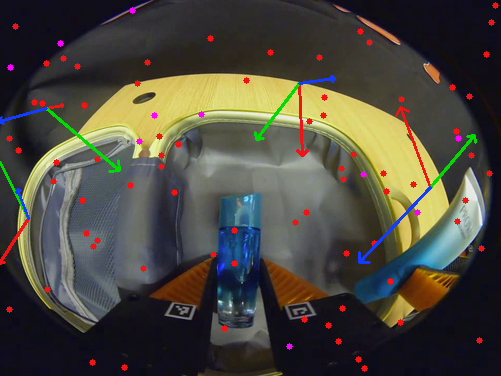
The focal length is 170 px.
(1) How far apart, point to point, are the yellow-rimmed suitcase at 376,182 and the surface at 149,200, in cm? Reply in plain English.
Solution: Best guess: 22.2 cm.
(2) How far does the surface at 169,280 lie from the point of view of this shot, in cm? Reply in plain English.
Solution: Roughly 9.1 cm from the viewpoint.
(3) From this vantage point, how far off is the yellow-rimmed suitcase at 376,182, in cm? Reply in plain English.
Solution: 15.0 cm.
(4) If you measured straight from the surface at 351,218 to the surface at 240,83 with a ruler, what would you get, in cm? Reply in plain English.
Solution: Roughly 41.3 cm in a straight line.
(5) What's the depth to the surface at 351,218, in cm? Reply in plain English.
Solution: That's 18.0 cm.
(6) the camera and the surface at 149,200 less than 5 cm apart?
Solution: No.
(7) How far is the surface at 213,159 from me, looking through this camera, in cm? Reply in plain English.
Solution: I'd say 21.0 cm.
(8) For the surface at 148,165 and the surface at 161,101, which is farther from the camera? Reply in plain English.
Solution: Probably the surface at 161,101.
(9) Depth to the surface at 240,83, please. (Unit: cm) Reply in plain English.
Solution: Roughly 35.1 cm.
